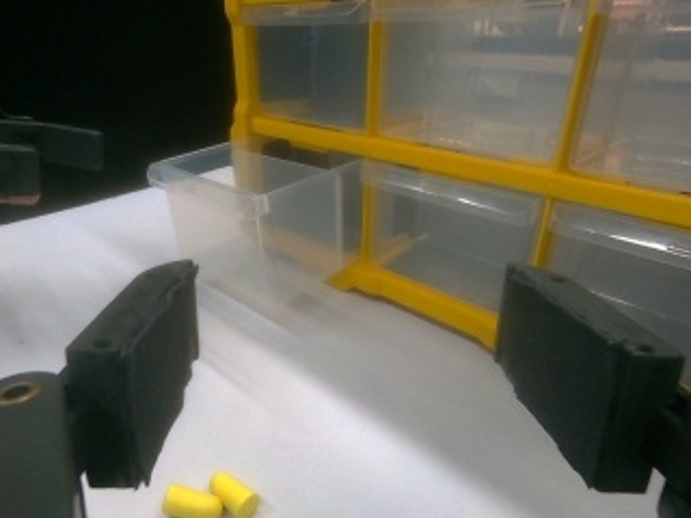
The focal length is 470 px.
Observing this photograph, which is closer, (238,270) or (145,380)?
(145,380)

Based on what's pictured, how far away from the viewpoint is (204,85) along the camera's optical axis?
2.044 feet

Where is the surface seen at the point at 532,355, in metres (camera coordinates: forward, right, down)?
(0.090, 0.034, 0.018)

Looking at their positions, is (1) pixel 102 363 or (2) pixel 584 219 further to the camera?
(2) pixel 584 219

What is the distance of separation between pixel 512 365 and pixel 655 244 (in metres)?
0.165

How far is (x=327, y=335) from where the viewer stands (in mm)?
323

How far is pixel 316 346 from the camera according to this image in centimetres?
31.1

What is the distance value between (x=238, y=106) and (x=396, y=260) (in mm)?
184

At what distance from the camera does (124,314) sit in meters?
0.071

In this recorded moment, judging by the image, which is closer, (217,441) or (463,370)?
(217,441)

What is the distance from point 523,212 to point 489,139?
4.9 cm

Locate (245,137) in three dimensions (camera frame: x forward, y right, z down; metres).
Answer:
(0.387, -0.085, -0.102)

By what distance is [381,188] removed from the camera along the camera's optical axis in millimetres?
312

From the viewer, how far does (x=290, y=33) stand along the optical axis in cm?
35.4

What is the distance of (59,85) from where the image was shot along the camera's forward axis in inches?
19.53

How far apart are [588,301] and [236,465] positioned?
0.196 meters

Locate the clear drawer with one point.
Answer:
(255, 203)

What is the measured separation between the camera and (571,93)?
0.236 metres
